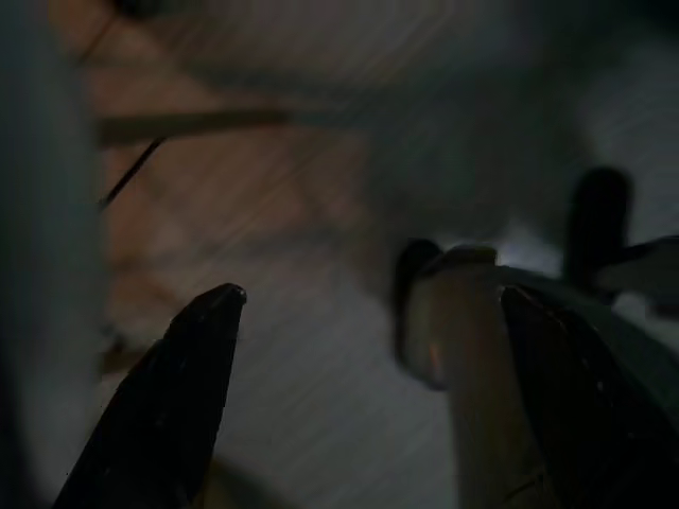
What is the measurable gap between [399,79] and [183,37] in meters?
0.270

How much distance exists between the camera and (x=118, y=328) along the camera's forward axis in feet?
1.915

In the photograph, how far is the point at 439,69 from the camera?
517 millimetres

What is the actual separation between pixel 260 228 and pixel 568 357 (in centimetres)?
50.2

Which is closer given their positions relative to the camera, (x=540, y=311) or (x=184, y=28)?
(x=540, y=311)

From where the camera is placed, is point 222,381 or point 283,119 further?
point 283,119

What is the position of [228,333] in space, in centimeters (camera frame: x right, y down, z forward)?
(-2.6, 1.8, 9.8)

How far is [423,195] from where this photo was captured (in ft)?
1.781

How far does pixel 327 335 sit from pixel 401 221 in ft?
0.595

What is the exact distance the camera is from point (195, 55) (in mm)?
527

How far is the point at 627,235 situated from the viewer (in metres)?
0.539

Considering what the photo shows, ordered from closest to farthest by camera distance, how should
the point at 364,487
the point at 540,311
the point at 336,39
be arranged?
the point at 540,311
the point at 336,39
the point at 364,487

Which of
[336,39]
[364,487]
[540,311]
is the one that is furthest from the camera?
[364,487]

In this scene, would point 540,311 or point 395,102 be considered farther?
point 395,102

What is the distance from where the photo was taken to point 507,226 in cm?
54.8

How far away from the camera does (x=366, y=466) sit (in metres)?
0.614

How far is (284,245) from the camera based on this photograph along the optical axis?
1.833 feet

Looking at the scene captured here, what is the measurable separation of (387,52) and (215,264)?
342 millimetres

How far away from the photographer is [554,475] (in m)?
0.082

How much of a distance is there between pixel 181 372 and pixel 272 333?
1.704 feet

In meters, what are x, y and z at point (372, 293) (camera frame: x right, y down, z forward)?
(0.038, 0.049, 0.566)

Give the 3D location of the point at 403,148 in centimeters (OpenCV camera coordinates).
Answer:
(7.4, -13.2, 53.4)

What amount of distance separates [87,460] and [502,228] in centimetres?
54.6
